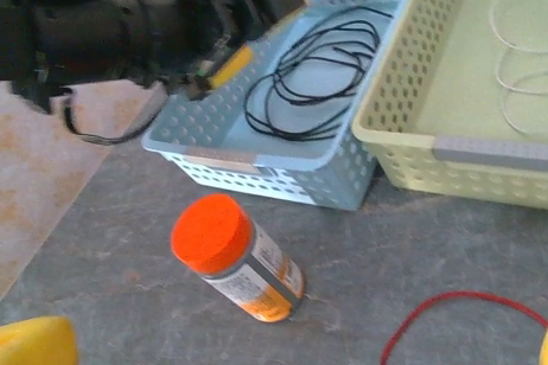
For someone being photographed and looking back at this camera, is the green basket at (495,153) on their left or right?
left
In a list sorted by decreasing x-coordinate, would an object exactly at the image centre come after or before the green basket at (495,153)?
after
